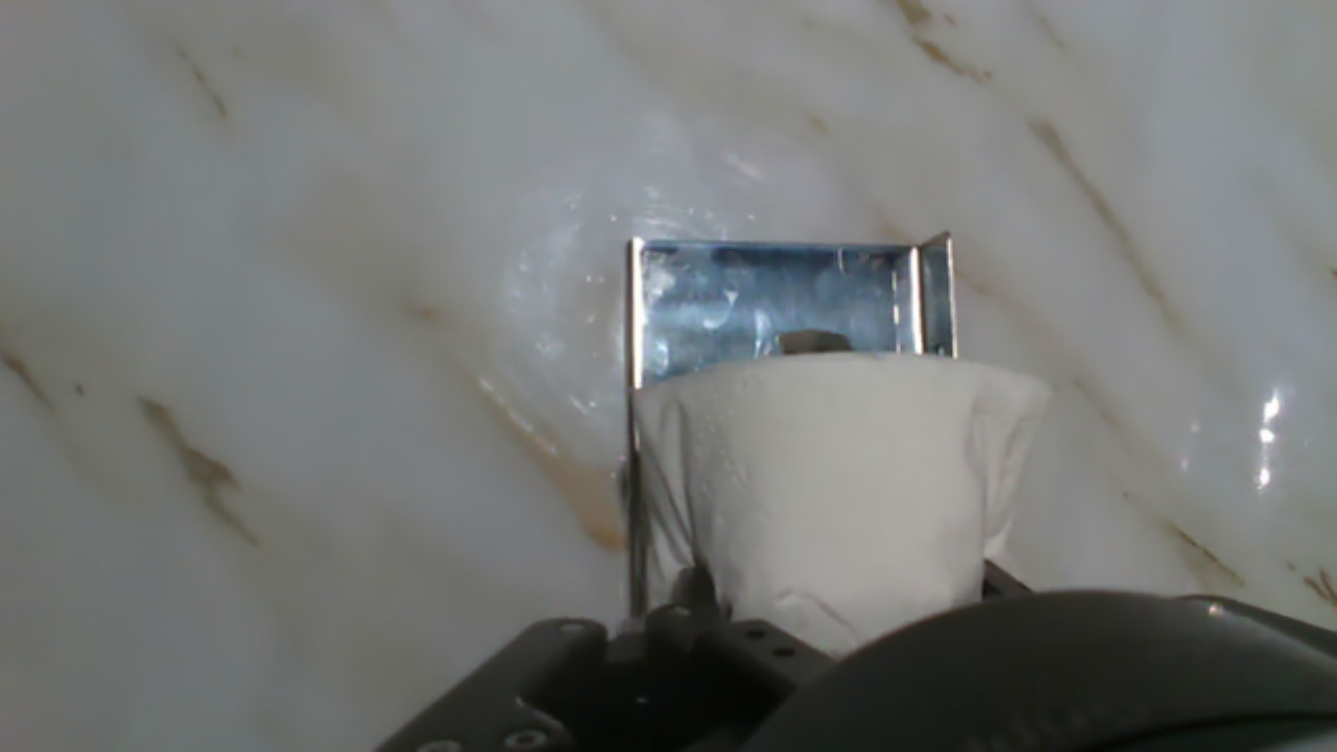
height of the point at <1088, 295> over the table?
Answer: roughly 0.0 cm
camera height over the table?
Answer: roughly 29.8 cm
